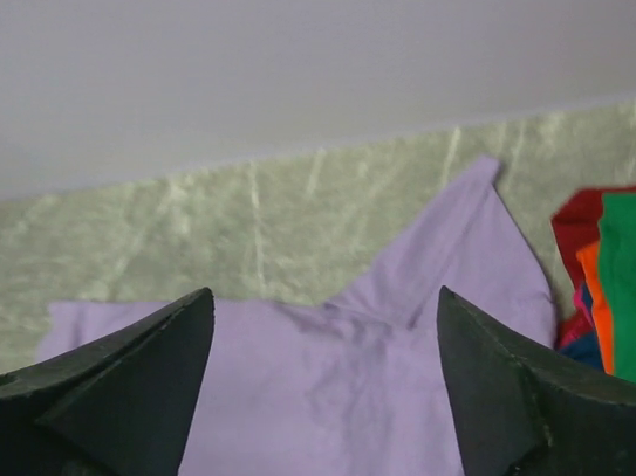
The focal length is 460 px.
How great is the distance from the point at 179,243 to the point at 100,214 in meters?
0.153

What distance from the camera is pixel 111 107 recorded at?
0.472 metres

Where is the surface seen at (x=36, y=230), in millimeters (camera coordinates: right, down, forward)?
(-412, -10, 690)

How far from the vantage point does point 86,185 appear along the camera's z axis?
2.164 ft

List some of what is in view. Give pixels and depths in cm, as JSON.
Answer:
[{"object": "lavender cloth", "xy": [342, 422], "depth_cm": 43.4}]

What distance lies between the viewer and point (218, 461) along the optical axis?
476 millimetres

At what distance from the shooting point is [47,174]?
2.089 feet

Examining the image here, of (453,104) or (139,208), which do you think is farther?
(139,208)

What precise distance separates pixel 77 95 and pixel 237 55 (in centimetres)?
18.1

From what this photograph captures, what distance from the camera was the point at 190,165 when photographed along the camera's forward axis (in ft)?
1.921

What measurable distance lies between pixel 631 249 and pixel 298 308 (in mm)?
317

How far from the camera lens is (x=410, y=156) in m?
0.479

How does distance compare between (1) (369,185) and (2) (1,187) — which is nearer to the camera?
(1) (369,185)

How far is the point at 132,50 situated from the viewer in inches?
15.28

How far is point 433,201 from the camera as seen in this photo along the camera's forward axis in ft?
1.492

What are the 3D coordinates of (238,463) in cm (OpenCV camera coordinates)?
(-8.1, 22.9, 46.6)

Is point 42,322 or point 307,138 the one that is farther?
point 42,322

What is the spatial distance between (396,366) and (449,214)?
155 mm
